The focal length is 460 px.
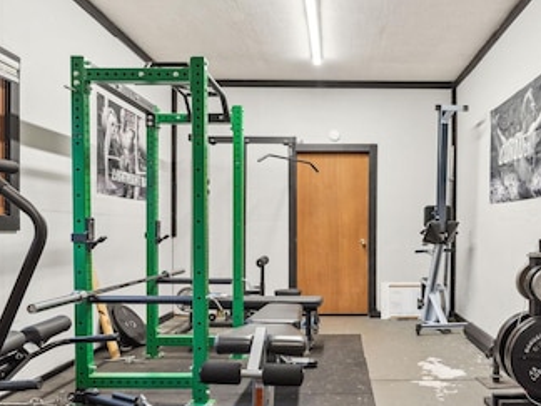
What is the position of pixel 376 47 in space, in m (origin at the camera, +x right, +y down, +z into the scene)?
(1.08, -1.52, 4.62)

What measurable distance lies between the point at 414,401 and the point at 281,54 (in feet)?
12.0

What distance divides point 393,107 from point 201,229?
12.3ft

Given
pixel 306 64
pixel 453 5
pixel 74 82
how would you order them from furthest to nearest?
1. pixel 306 64
2. pixel 453 5
3. pixel 74 82

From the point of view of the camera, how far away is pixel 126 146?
15.3 feet

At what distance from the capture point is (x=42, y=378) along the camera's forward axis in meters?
3.36

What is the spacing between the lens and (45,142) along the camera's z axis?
3.54 metres

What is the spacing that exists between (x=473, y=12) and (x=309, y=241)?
10.3ft

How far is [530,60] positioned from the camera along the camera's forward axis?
3.36 metres

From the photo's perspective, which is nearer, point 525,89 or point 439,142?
point 525,89

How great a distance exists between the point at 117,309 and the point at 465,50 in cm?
410

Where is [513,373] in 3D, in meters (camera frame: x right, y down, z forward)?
(1.34, 0.94, 2.29)

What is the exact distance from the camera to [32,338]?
2063mm

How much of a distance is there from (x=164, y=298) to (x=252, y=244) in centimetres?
287

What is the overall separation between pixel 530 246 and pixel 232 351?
2351 mm

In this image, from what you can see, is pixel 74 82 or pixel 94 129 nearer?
pixel 74 82

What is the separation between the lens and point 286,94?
5.87 meters

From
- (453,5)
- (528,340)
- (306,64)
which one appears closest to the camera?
(528,340)

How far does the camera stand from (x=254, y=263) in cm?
578

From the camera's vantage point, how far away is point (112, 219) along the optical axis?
4.39 meters

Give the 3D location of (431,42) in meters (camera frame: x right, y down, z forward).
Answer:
(1.58, -1.54, 4.44)

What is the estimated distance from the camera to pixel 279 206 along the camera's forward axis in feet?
19.1

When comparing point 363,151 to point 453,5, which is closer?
point 453,5
